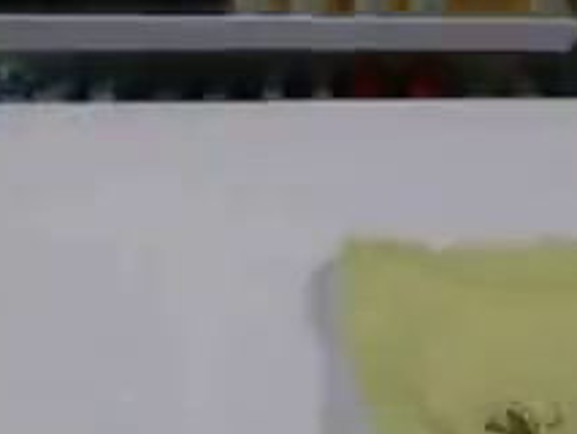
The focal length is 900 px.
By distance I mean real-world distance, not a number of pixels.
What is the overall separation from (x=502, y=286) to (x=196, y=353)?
132 millimetres

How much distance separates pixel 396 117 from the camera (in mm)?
610

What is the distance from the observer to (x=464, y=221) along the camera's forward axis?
466 mm

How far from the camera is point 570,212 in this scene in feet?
1.537

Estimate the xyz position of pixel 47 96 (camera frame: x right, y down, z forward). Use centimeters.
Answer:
(-30.5, -15.4, 129.4)

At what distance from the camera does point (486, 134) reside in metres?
0.578

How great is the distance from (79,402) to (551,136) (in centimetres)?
35.0

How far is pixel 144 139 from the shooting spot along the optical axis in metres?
0.592

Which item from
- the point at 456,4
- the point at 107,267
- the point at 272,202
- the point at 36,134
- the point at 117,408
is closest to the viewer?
the point at 117,408

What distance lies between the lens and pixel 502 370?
12.91 inches

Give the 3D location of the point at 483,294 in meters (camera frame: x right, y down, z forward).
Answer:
(0.084, 0.033, 0.378)

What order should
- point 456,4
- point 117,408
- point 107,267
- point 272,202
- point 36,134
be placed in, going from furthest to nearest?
point 456,4 → point 36,134 → point 272,202 → point 107,267 → point 117,408

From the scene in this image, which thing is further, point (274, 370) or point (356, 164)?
point (356, 164)

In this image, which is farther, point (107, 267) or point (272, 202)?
point (272, 202)

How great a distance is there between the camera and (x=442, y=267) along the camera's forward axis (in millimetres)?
408

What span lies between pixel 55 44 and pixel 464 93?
526 mm

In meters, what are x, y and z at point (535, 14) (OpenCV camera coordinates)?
(0.305, -0.251, 1.095)

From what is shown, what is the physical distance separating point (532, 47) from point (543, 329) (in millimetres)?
818

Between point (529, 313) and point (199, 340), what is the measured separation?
13.7 cm

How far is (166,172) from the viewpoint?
0.546 metres

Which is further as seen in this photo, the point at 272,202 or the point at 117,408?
the point at 272,202

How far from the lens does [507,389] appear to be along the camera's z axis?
0.318m

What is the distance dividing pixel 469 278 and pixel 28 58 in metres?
1.064
